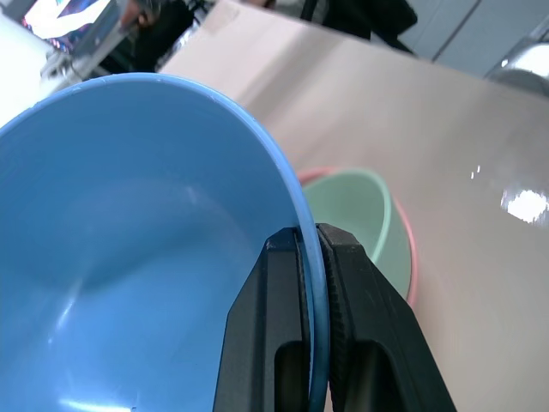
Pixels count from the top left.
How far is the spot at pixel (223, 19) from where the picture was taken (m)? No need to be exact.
Close to 0.63 metres.
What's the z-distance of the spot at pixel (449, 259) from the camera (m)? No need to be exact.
Its depth is about 0.21 metres.
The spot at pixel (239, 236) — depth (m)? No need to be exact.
Looks like 0.12 metres.
